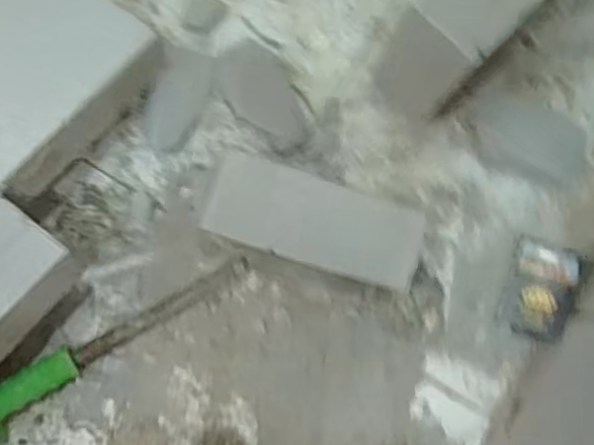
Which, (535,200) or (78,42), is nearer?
(78,42)

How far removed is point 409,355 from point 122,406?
289 mm

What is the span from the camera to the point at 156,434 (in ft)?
2.27

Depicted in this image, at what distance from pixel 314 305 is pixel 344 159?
156 mm

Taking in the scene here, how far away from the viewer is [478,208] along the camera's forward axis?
72.7 centimetres

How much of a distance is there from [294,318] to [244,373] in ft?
0.24

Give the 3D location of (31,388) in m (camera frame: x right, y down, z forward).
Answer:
(-0.245, 0.154, 0.650)

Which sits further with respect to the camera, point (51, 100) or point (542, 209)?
point (542, 209)

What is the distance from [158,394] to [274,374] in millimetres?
117

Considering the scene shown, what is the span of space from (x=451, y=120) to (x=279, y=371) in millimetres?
315

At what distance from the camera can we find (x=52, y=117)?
0.60 meters

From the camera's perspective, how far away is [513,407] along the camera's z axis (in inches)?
27.36

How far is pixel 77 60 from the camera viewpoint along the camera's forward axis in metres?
0.61

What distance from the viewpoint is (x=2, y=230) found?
56.4 centimetres

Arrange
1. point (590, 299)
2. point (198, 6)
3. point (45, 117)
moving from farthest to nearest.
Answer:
point (198, 6) > point (590, 299) > point (45, 117)

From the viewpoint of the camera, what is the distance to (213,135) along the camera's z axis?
2.356ft

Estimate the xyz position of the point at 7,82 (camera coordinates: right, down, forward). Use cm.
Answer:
(-24.8, -12.0, 60.4)

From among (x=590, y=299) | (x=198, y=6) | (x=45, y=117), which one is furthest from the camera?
(x=198, y=6)

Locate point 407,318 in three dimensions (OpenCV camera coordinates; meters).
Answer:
(0.112, 0.097, 0.706)

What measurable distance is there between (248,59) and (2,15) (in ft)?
0.76

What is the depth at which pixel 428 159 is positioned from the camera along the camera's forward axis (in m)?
0.72

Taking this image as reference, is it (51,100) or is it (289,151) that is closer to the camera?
(51,100)

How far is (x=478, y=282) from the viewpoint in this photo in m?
0.71
